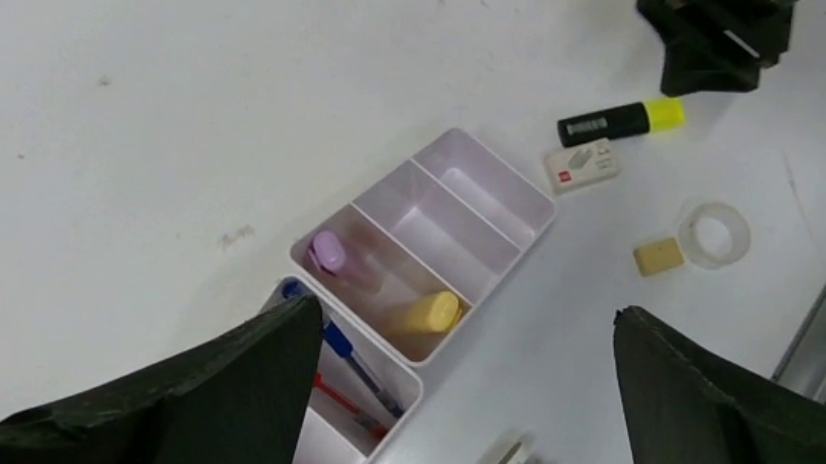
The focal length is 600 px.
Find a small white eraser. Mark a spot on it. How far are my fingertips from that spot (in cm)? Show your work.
Where the fingertips would meet: at (464, 313), depth ≈ 14.9 cm
Small white eraser: at (582, 165), depth ≈ 47.2 cm
Ahead = object depth − fingertip depth = 47.2 − 14.9 = 32.3 cm
Right of the fingertips ≈ 8.0 cm
Down from the fingertips ≈ -8.0 cm
Total distance = √(ahead² + right² + down²) = √(32.3² + 8.0² + (-8.0)²) = 34.2 cm
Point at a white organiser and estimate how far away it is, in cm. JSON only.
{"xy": [452, 219], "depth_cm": 41.7}
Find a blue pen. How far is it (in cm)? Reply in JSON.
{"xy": [377, 393], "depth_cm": 39.1}
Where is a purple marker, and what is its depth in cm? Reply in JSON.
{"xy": [330, 257], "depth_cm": 32.7}
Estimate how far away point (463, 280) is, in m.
0.449
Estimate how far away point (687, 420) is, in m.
0.095
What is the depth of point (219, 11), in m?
0.492
